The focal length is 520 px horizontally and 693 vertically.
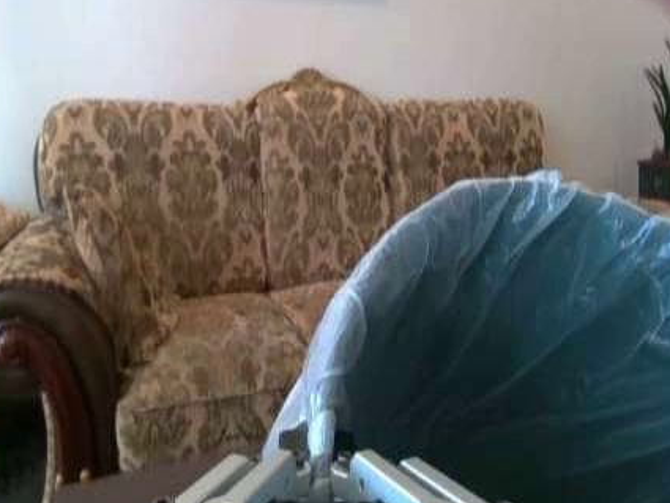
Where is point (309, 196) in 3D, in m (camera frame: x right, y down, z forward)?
(-0.103, -0.156, 1.940)

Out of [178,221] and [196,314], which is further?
[178,221]

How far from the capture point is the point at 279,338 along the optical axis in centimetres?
143.6

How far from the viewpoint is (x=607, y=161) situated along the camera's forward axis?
293.6 centimetres

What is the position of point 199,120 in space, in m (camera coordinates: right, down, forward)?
(-0.489, -0.350, 1.802)

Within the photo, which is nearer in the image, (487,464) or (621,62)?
(487,464)

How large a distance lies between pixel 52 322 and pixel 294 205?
3.199 ft

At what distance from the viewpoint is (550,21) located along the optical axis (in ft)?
8.760

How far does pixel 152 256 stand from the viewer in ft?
5.591

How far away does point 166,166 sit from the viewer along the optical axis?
5.689ft

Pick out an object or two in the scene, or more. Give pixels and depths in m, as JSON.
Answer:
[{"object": "whitish bag", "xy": [521, 365], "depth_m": 0.262}]

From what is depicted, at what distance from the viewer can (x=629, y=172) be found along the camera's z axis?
300.9 centimetres

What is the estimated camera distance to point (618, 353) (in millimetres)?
251

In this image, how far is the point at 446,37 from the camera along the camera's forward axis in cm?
245.6

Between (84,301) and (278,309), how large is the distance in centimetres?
67.5

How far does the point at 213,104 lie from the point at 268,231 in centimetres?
40.3

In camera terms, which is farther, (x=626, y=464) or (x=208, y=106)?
(x=208, y=106)

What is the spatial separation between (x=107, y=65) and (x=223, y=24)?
46.6 centimetres
